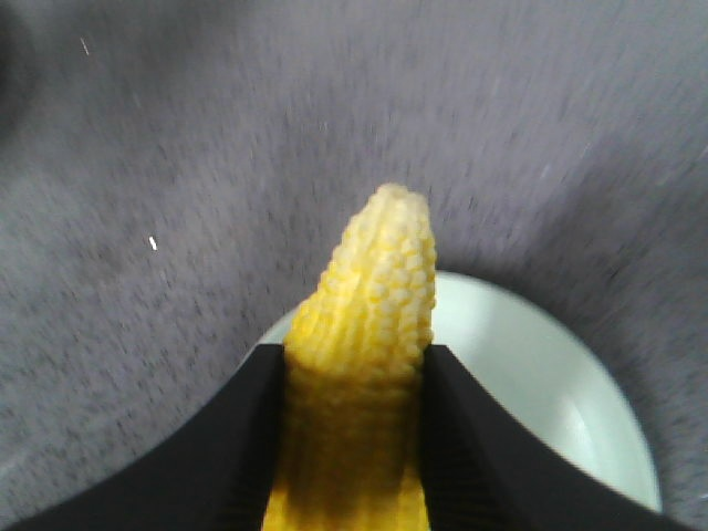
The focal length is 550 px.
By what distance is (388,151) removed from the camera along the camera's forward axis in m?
0.314

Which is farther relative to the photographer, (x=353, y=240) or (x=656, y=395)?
(x=656, y=395)

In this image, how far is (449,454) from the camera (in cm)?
7.6

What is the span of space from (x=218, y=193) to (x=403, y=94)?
12.3 centimetres

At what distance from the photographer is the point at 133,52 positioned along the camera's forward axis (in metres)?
0.367

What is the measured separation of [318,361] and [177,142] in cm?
27.3

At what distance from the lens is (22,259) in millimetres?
323

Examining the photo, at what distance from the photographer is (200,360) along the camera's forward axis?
0.286m

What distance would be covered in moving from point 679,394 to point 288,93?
264mm

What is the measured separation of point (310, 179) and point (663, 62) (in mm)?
209

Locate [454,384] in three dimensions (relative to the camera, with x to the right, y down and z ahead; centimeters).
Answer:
(1.7, 2.3, 9.4)

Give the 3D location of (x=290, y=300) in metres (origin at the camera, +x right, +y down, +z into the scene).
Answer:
(-0.035, 0.027, 0.288)

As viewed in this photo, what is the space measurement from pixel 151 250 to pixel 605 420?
0.812 feet

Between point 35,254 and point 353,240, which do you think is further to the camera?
point 35,254

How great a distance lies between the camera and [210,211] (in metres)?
0.315

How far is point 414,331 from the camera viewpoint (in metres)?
0.107

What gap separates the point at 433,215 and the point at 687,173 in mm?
133

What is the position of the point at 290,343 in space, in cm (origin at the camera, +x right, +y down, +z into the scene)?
(-1.3, 1.9, 11.2)

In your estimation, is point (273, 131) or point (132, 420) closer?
point (132, 420)

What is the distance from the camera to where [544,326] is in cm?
25.2

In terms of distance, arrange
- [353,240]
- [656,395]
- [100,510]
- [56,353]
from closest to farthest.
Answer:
[100,510], [353,240], [656,395], [56,353]

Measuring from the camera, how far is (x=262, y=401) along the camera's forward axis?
91mm

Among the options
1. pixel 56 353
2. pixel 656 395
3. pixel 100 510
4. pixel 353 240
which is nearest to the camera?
pixel 100 510
